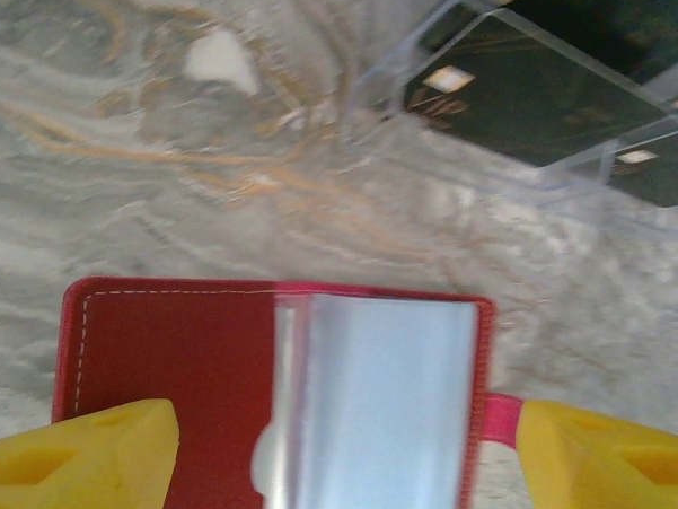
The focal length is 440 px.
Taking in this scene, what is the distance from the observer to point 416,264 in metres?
0.171

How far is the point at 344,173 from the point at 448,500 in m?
0.137

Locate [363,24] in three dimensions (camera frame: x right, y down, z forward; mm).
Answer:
(9, -80, 154)

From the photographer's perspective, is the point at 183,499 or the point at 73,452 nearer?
the point at 73,452

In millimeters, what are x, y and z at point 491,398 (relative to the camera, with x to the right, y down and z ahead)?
(66, 62, 189)

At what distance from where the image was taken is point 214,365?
12.2 cm

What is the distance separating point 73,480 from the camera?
0.061 m

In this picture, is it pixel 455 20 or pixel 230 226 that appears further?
pixel 230 226

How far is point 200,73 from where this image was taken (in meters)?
0.131

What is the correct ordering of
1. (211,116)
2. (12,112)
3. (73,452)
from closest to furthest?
(73,452) < (12,112) < (211,116)

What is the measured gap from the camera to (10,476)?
0.067 metres

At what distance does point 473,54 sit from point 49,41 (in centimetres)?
11.4

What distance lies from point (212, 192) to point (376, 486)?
4.59 inches

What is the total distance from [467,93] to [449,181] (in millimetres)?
40

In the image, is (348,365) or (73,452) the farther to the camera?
(348,365)

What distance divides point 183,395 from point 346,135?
0.320 ft

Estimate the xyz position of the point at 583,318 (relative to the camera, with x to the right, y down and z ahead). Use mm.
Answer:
(122, 32, 219)

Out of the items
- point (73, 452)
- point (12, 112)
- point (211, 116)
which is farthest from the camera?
point (211, 116)

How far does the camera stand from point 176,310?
0.115m

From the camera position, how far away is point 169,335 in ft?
0.375

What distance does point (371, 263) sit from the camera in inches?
6.38

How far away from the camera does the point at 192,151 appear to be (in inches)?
5.19

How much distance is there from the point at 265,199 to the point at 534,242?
126 millimetres
